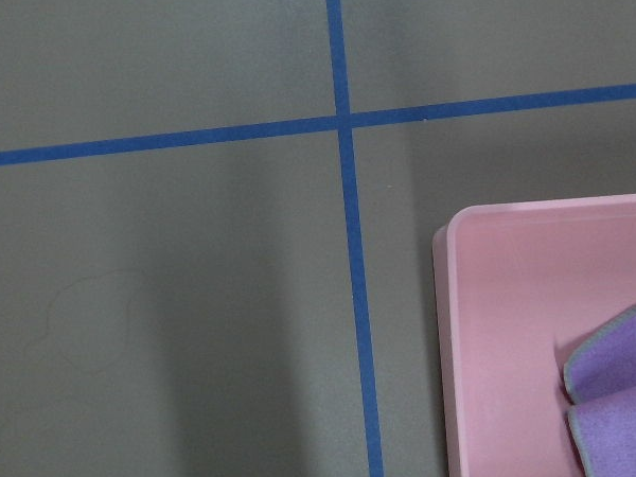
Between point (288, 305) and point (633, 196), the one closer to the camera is point (633, 196).
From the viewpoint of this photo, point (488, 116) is 34.2 centimetres away.
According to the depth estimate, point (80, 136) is 36.1 centimetres from the camera.
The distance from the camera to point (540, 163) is 34.0 centimetres.
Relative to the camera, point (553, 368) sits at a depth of 34.0 centimetres.
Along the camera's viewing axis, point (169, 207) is 35.7 centimetres out.
